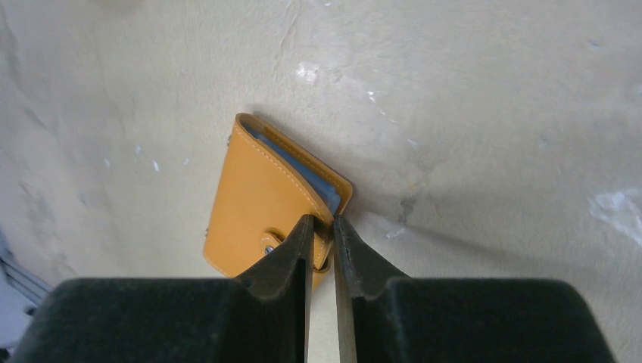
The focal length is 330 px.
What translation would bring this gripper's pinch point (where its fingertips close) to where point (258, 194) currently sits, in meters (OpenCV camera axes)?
(-0.033, -0.011, 0.015)

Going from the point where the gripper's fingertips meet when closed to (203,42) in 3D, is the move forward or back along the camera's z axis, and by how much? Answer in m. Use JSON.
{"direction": "forward", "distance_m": 0.027}

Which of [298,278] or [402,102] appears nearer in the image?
[298,278]

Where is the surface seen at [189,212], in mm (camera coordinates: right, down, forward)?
(-99, 19, 237)

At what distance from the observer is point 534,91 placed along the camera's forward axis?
0.357 feet

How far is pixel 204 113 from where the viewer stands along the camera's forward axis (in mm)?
195

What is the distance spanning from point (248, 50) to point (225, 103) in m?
0.034

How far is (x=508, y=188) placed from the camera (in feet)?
0.404

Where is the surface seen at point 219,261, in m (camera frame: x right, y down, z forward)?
(-0.066, 0.046, 0.202)

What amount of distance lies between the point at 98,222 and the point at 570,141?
1.254ft

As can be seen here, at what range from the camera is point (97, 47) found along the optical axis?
0.753 ft

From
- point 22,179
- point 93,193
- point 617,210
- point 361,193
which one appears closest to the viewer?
point 617,210

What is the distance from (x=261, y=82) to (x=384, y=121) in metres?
0.068

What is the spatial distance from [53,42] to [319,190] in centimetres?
26.6

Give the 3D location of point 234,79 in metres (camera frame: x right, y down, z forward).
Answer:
(-0.049, -0.058, 0.174)

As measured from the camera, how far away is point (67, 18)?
0.237m

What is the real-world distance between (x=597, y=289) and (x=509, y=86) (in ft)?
0.265

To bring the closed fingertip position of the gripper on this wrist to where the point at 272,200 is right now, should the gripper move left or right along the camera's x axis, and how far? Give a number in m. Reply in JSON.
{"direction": "left", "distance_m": 0.025}

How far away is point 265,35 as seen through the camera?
156 mm

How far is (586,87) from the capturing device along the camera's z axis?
102 mm

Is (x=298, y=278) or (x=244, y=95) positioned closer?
(x=298, y=278)

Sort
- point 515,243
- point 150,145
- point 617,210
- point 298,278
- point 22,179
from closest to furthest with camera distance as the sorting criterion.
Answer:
point 298,278 < point 617,210 < point 515,243 < point 150,145 < point 22,179

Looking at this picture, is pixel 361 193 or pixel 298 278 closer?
pixel 298 278

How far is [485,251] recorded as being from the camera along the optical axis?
0.135 meters

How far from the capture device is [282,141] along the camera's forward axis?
0.539 feet

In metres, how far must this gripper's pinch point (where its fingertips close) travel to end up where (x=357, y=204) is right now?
0.021

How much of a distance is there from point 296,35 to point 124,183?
21.0cm
